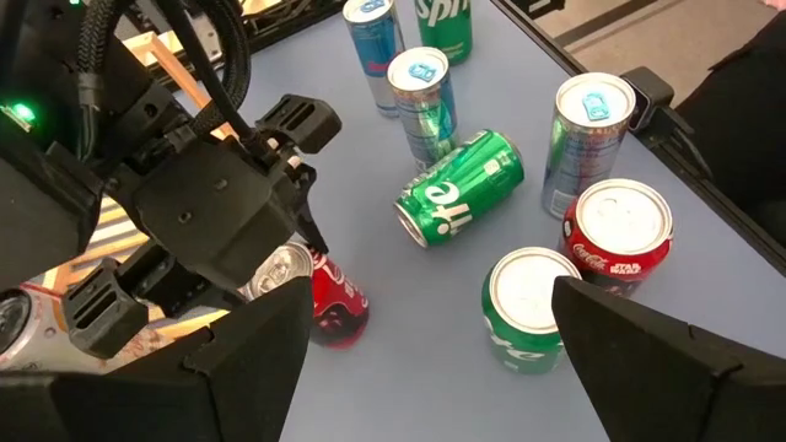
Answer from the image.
Is a small leftward camera yaw a good way to centre the red can at pixel (618, 222)? -> No.
To back off from the green soda can at pixel (470, 179), should the gripper head right or left in the camera's view? -> Left.
If things can only be pushed rightward in the camera's view, which of the green soda can at pixel (470, 179) or the red can at pixel (618, 222) should be pushed to widen the gap between them? -> The red can.
